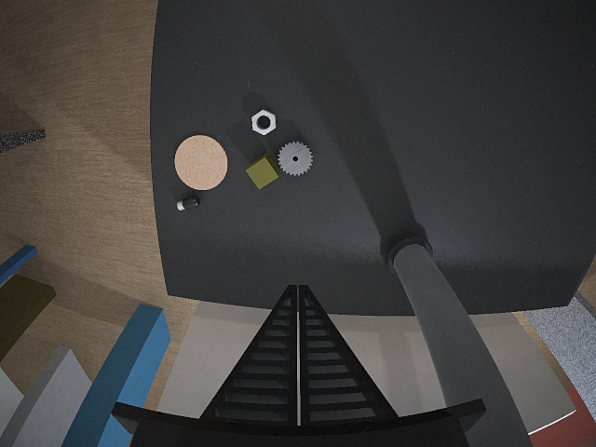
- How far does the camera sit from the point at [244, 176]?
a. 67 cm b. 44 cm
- b
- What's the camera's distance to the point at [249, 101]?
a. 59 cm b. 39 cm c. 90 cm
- b
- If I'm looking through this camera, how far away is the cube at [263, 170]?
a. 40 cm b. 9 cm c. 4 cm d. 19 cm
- a
